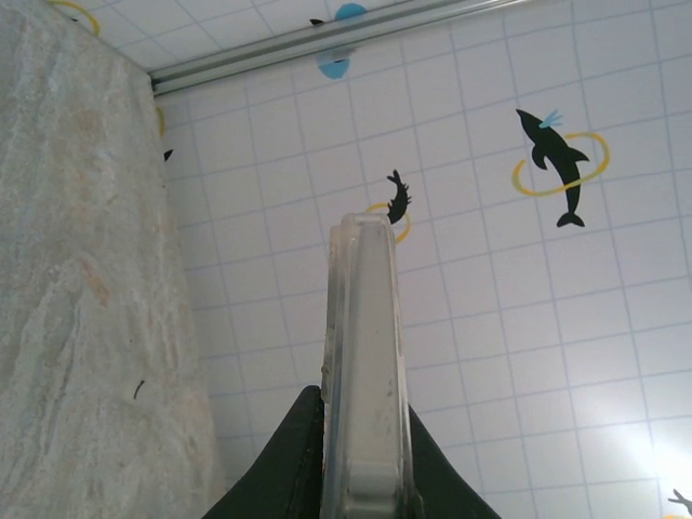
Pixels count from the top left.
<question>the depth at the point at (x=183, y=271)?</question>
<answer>Approximately 607 millimetres.</answer>
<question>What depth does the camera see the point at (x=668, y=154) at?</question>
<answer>Approximately 587 millimetres.</answer>
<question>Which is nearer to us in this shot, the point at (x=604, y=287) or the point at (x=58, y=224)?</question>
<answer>The point at (x=58, y=224).</answer>
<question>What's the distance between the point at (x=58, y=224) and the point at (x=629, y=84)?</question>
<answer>Approximately 732 millimetres.</answer>
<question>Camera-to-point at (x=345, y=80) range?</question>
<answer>Approximately 642 millimetres.</answer>
